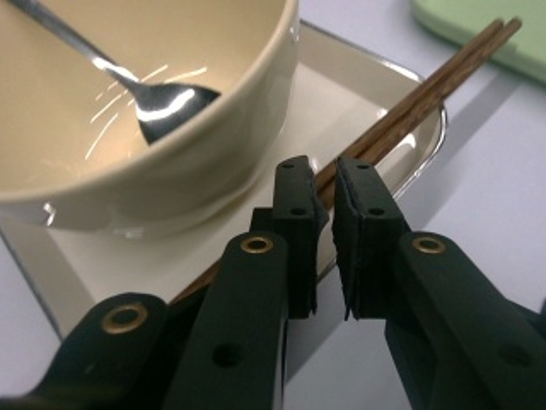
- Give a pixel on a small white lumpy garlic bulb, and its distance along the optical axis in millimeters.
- not in view
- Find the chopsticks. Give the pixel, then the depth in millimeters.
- 432,84, 129 mm
